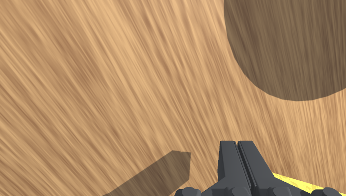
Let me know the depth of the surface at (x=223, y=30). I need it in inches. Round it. approximately 4 in
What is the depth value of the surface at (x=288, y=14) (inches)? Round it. approximately 5 in
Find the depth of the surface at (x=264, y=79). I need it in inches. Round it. approximately 5 in
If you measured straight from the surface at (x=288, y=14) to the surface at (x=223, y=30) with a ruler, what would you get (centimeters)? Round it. approximately 3 cm
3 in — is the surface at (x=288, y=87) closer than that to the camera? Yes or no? no
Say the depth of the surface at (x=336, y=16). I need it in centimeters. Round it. approximately 13 cm
